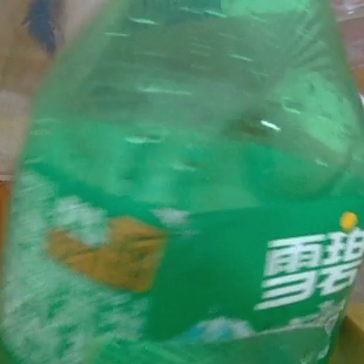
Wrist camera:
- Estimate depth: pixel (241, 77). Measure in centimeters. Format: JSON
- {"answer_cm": 7}
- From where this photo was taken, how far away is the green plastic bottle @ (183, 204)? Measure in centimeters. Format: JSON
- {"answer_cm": 6}
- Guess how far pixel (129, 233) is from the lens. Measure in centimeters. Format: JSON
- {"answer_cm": 6}
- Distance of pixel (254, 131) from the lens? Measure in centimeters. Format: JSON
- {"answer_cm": 7}
